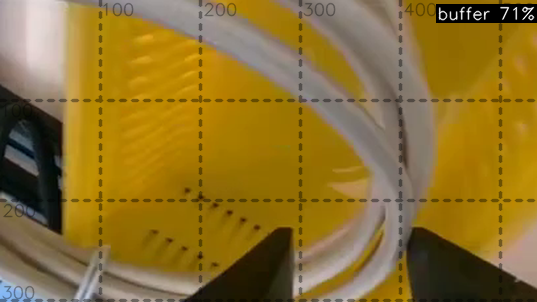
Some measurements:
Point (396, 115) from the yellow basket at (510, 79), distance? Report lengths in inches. 2.5
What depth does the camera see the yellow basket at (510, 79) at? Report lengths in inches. 4.9
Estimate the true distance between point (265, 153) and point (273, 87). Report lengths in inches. 1.2
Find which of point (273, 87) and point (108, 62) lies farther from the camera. point (273, 87)
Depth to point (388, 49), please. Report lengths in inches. 3.0
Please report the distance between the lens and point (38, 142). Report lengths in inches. 8.9
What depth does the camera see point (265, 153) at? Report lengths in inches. 7.3
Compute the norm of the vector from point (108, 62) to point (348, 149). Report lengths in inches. 3.7
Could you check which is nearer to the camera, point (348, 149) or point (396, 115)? point (396, 115)
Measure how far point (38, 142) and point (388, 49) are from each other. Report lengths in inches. 7.9
